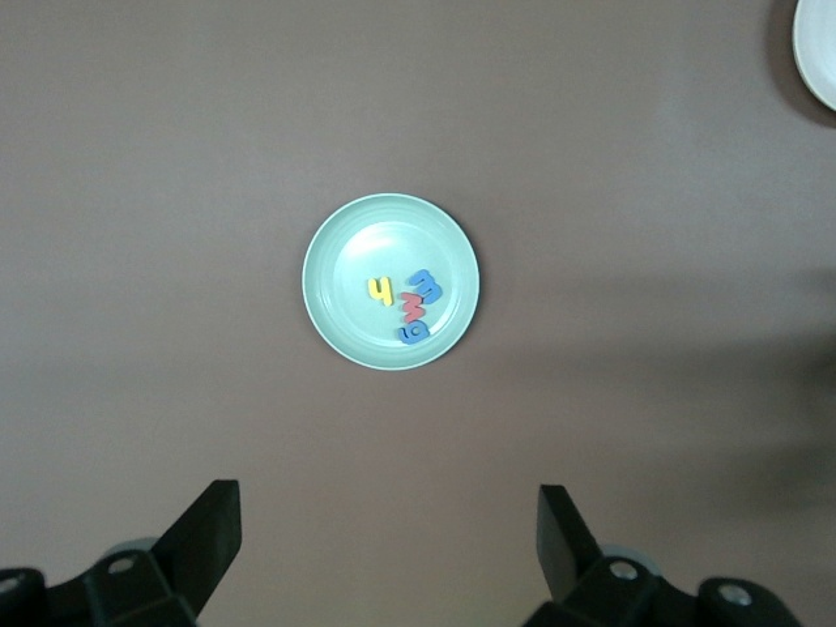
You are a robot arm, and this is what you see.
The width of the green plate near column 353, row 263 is 7.9 inches.
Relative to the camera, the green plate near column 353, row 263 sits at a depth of 23.1 inches.
